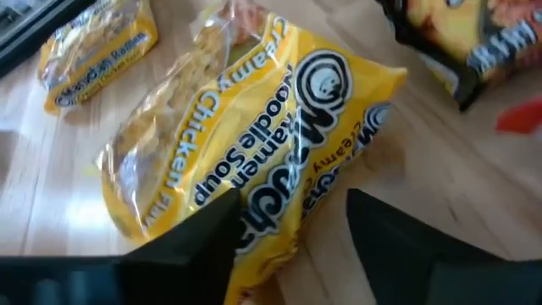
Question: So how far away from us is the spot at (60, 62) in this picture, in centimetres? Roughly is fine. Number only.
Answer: 25

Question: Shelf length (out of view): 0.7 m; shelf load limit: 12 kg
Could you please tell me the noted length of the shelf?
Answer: 0.7 m

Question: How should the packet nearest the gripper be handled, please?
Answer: Grip it gently so that the wrapper doesn't tear and the contents aren't crushed.

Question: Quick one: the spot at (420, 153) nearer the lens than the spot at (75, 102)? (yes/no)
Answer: Yes.

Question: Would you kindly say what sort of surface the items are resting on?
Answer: A light wood-look surface

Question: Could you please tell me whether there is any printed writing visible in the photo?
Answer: Yes, there is.

